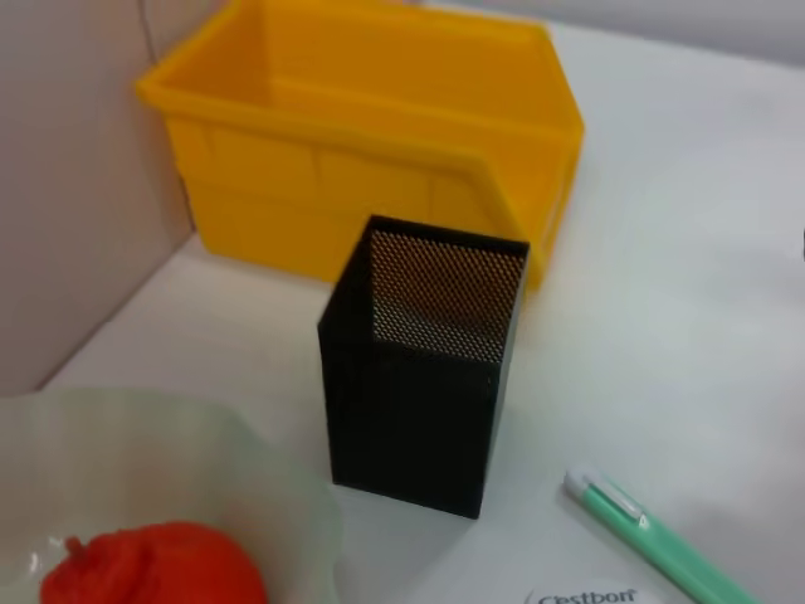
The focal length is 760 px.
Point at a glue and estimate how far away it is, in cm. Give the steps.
Position in the image: (655, 541)
Opposite edges: (644, 558), (669, 528)
Span in pixels = √((669 - 644)² + (558 - 528)²) = 39 px
Actual span ≈ 1.7 cm
Distance from the camera = focal length · actual span / span in pixels = 760 · 1.7 / 39 = 33.1 cm
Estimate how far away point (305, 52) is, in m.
0.497
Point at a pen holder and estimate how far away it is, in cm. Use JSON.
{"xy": [423, 378], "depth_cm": 29.4}
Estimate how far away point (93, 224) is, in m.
0.411
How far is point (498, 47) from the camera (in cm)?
45.4
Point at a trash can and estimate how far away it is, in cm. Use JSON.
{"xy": [376, 140], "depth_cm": 36.6}
